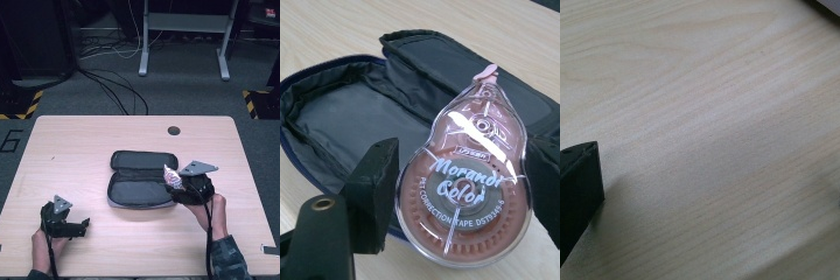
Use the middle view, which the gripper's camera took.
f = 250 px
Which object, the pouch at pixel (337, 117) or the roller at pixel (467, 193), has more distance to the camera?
pouch
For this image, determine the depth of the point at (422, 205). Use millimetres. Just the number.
81
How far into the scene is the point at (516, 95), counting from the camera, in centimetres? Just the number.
23.8
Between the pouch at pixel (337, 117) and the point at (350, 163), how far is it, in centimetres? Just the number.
5.7
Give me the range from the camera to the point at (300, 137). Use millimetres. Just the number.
233
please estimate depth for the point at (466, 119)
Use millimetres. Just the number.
92
